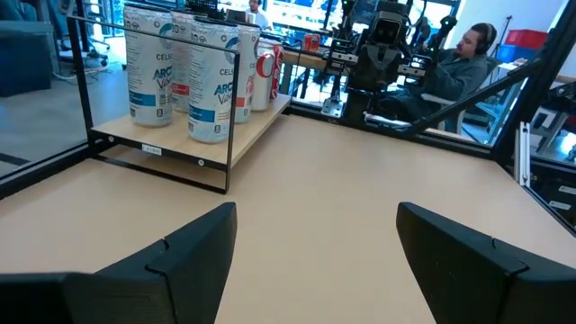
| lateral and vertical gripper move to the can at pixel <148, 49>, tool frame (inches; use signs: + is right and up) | -8, 3 |
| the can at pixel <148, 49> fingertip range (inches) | 15 |
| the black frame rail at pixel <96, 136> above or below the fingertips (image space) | above |
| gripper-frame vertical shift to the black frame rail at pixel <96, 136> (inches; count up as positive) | -2 |
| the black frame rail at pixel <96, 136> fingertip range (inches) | 17 |
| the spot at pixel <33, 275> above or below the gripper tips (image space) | below |
